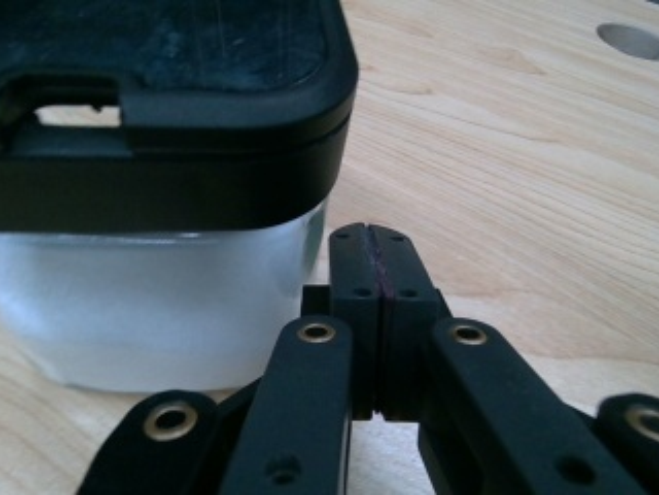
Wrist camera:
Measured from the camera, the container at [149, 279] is 8.0 centimeters away.
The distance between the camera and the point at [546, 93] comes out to 23.6 centimeters.
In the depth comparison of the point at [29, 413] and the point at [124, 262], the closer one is the point at [124, 262].
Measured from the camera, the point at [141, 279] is 8.0 centimeters away.
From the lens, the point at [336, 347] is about 6.9 centimeters away.
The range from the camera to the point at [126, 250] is 7.3 centimeters.
